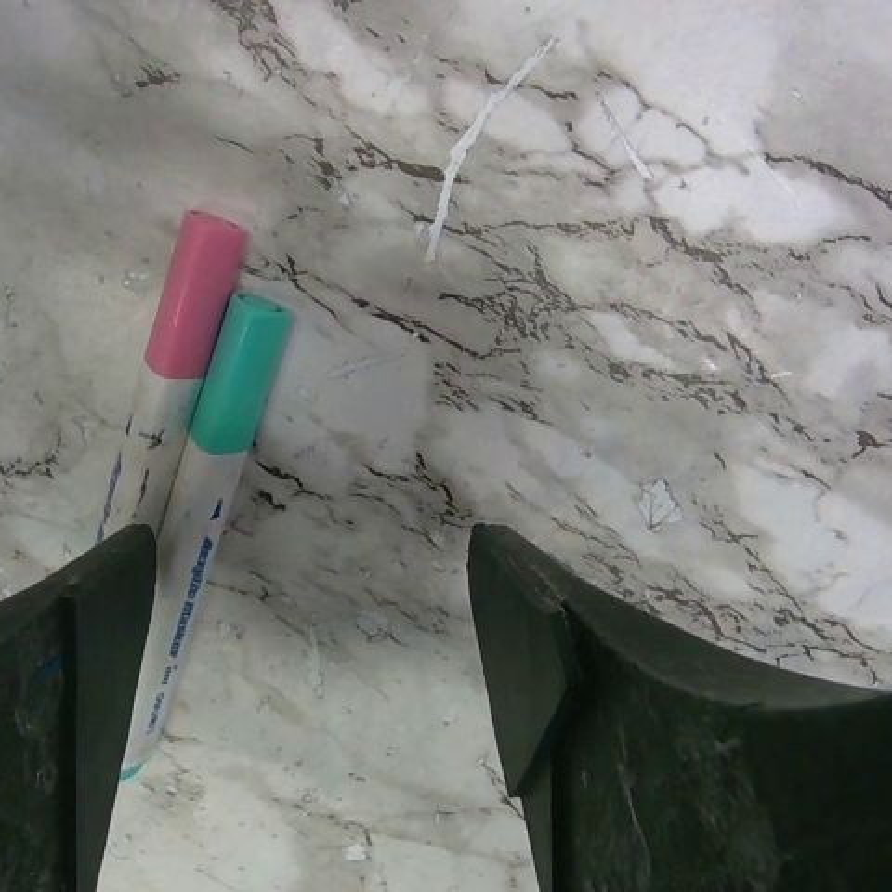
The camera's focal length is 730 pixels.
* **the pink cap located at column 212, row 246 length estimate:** 3 cm
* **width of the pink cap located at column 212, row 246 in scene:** 1 cm
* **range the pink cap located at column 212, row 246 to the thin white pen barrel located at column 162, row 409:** 3 cm
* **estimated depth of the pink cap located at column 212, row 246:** 13 cm
